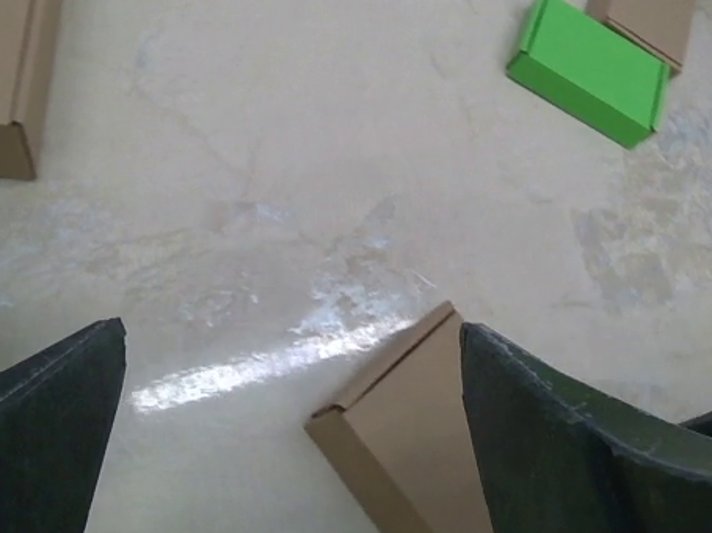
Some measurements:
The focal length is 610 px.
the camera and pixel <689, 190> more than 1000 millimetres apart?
no

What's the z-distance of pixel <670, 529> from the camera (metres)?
0.064 metres

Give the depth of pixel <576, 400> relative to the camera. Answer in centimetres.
9.8 centimetres

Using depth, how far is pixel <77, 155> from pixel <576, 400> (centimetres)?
33.5 centimetres

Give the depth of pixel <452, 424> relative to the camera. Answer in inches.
12.8 inches

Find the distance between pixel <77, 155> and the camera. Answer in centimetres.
35.2 centimetres

